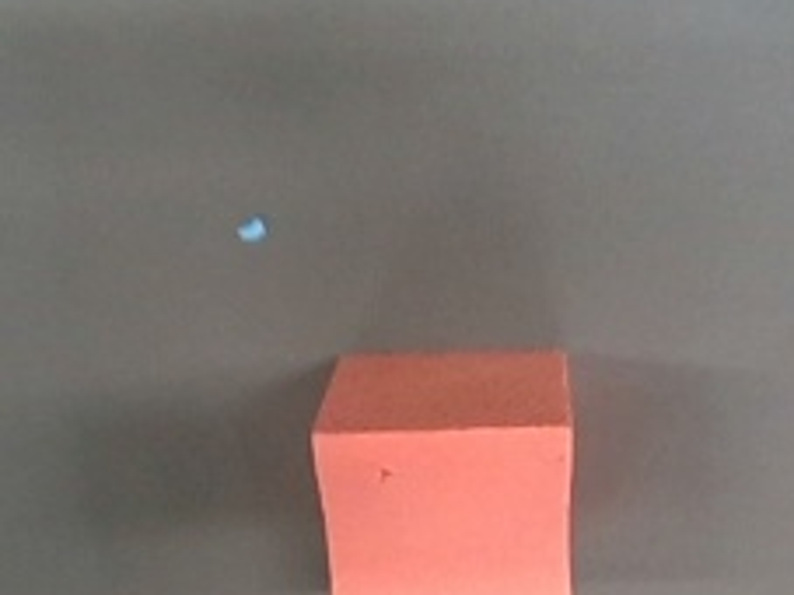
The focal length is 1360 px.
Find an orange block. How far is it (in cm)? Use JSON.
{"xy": [445, 509], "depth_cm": 33.1}
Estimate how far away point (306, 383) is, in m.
0.381
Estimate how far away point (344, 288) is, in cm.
37.0
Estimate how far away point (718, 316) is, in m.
0.371
